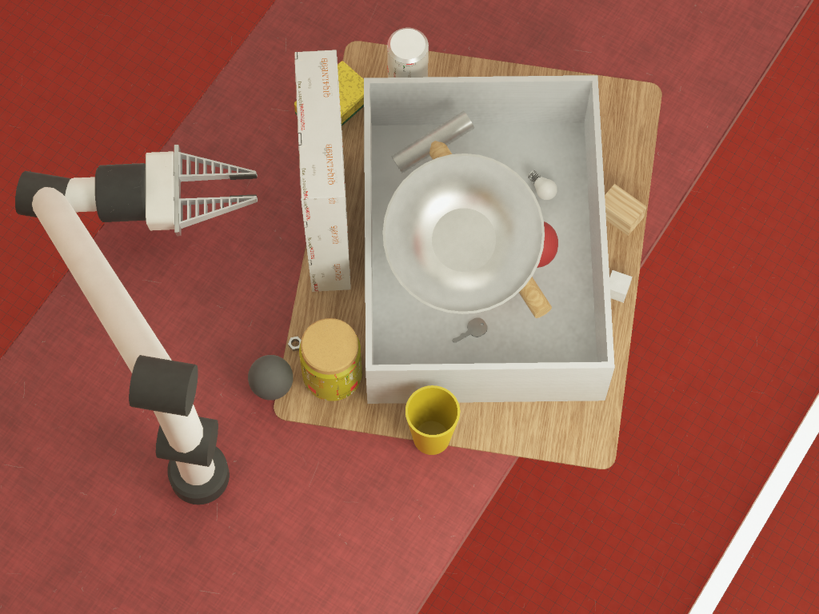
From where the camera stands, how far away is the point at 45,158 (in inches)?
133.86

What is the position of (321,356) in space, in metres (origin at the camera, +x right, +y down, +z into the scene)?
(-0.107, 0.061, 2.339)

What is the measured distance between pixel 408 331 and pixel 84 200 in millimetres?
444

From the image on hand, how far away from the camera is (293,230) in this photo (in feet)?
8.276

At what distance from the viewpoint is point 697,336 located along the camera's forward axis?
10.750ft

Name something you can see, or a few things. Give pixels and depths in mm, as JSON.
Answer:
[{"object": "box", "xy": [322, 169], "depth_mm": 2240}, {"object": "block", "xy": [623, 209], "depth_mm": 2495}]

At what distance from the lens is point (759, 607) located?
3.101m

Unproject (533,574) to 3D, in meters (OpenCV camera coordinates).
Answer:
(0.202, 0.434, 3.120)

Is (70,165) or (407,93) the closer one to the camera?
(407,93)

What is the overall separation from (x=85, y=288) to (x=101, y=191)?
0.754 feet

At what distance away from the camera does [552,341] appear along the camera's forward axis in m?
2.459

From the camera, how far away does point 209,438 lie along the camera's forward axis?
2.227 m

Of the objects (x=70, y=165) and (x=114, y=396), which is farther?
(x=70, y=165)

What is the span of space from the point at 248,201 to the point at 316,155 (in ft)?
0.736

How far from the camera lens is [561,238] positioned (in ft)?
8.245

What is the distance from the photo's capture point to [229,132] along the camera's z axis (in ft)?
8.453

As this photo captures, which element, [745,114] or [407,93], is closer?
[407,93]

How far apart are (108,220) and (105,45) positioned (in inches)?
43.74
